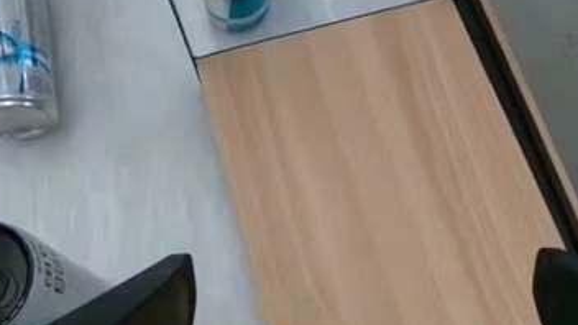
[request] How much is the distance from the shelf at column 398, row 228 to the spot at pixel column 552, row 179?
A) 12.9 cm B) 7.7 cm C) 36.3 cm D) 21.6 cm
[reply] A)
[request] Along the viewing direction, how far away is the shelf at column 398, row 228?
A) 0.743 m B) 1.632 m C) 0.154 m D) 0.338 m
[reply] D)
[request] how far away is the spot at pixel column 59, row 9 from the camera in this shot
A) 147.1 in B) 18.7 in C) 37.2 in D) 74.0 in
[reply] B)
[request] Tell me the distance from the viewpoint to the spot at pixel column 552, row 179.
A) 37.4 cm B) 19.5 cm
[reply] A)
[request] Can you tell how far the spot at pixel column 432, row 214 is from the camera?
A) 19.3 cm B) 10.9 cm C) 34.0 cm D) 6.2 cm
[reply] C)
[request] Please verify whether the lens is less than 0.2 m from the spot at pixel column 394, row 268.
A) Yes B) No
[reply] B)
